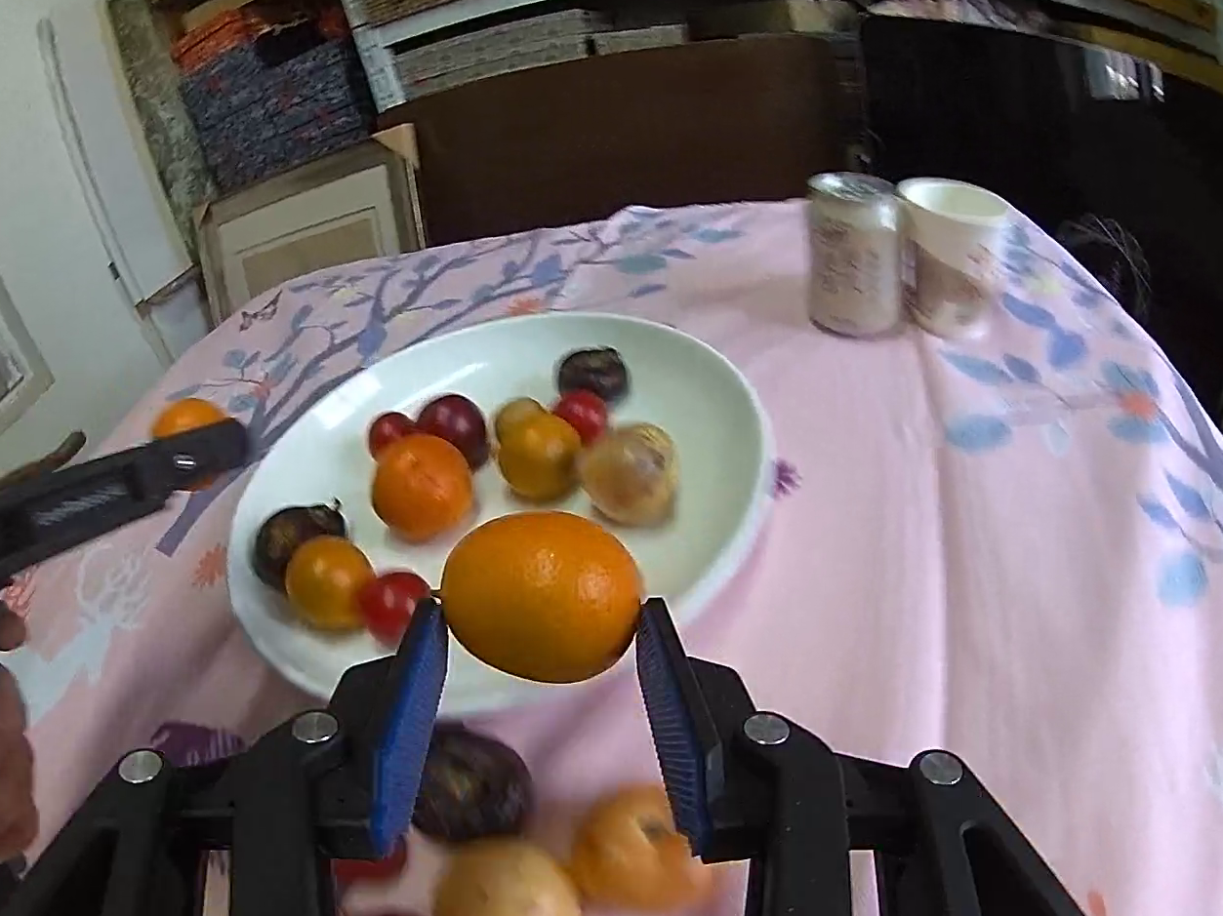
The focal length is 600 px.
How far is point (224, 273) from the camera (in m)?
1.281
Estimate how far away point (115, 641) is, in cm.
27.3
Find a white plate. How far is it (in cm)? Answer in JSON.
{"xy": [688, 390], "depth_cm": 28.9}
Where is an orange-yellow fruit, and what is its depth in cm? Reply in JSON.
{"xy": [542, 592], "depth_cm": 11.5}
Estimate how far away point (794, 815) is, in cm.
5.7
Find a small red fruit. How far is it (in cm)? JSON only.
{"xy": [580, 408], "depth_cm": 28.2}
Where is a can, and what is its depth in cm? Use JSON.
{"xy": [851, 210], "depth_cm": 28.1}
